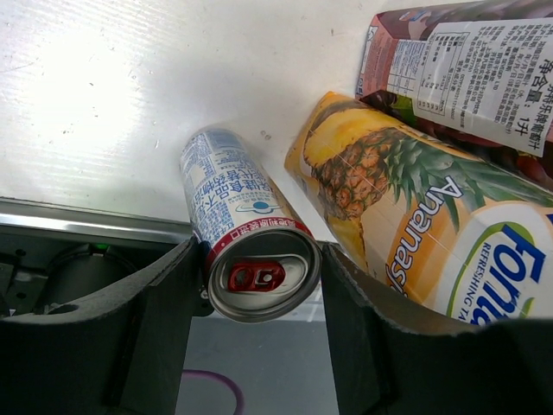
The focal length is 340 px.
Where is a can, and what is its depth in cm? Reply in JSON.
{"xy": [262, 252], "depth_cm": 13.6}
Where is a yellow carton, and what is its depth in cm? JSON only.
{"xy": [442, 225], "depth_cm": 11.9}
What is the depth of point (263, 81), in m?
0.234
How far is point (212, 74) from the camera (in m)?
0.224
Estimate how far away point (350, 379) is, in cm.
9.1
